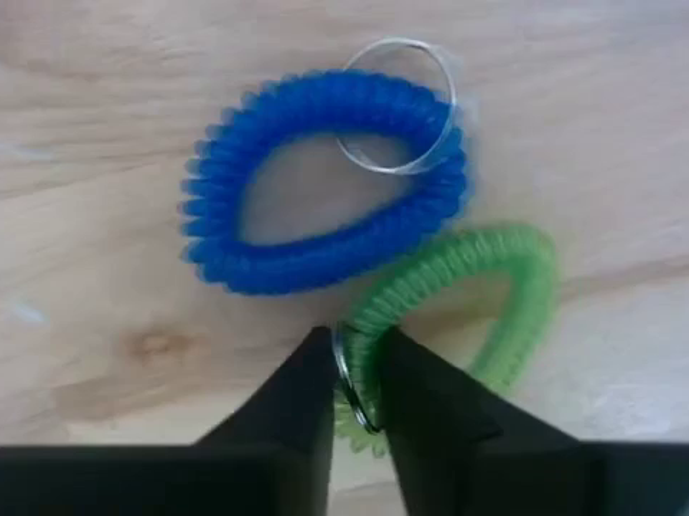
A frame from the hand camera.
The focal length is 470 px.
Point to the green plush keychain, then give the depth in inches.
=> I can't see the green plush keychain here.
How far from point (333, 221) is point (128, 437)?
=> 2.9 inches.
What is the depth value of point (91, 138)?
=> 3.4 inches.
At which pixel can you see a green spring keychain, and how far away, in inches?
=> (475, 294), 4.0 inches
